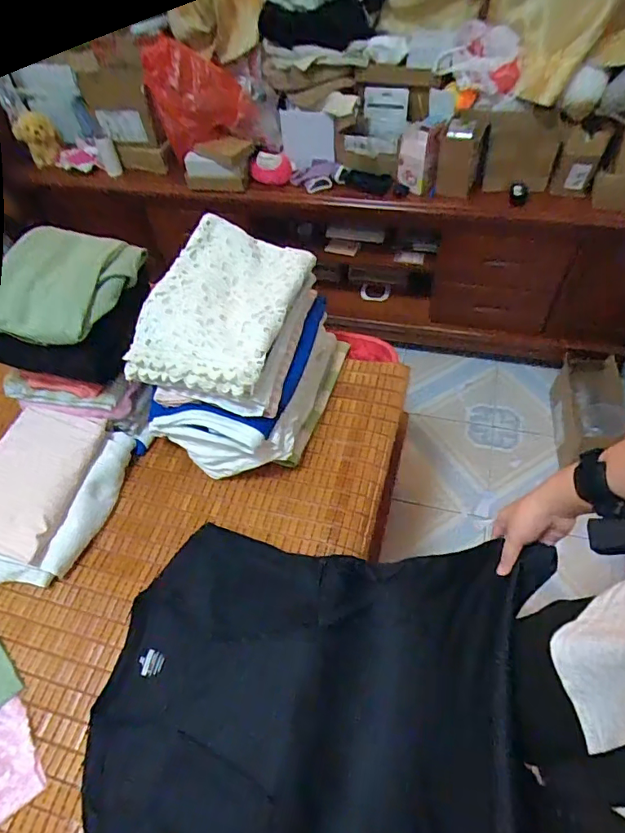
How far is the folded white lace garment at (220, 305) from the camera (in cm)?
79.1
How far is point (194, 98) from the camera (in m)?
1.105
